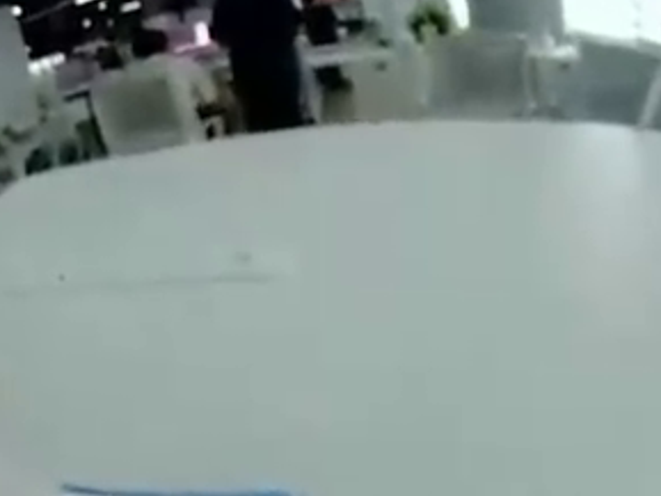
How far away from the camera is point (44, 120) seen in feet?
9.513

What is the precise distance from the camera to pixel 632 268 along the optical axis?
1.213ft

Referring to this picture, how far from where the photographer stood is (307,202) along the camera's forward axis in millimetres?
567

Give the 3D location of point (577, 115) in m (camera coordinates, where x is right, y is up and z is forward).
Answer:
(1.208, 0.660, 2.067)

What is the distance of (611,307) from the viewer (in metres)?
0.322

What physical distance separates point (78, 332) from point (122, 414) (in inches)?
4.86

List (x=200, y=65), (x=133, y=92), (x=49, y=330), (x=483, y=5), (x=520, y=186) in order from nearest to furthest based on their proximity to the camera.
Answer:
(x=49, y=330) → (x=520, y=186) → (x=133, y=92) → (x=200, y=65) → (x=483, y=5)

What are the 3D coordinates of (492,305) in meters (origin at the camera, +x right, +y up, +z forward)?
(0.119, -0.037, 0.338)

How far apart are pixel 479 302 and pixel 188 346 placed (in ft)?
0.692

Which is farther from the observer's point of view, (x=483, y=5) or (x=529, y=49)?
(x=483, y=5)

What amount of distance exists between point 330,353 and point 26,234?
0.553m

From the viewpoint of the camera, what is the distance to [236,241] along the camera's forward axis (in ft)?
1.581

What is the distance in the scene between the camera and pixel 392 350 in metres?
0.301

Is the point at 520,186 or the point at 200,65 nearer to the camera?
the point at 520,186

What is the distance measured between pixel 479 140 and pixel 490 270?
0.457m

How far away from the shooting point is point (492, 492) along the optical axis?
197mm

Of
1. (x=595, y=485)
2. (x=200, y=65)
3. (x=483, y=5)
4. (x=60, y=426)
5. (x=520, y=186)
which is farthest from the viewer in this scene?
(x=483, y=5)

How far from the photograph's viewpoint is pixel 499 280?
37.0 centimetres

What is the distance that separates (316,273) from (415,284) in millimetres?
83

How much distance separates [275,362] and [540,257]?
0.250 meters

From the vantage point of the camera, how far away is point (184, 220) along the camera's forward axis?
0.561m

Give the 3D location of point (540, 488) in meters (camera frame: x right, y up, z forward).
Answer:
(0.106, -0.106, 0.195)
